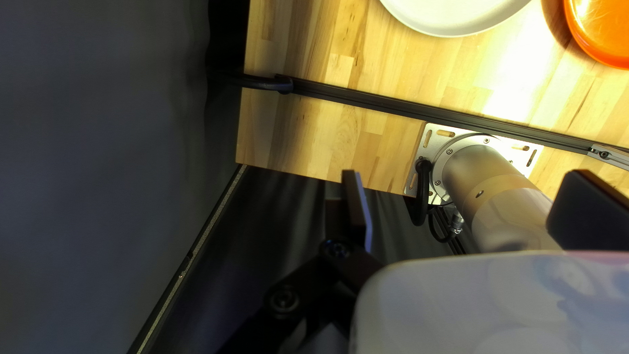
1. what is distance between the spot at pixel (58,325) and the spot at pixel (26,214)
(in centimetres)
The vector from the spot at pixel (58,325) to the spot at pixel (26,214) has a length of 15.3 centimetres.
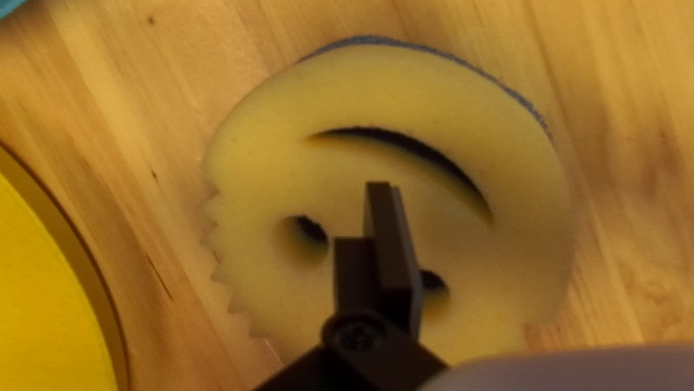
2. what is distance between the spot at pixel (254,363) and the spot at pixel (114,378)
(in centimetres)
The vector from the spot at pixel (254,363) to the spot at pixel (114,378) has a length of 5.2 centimetres.
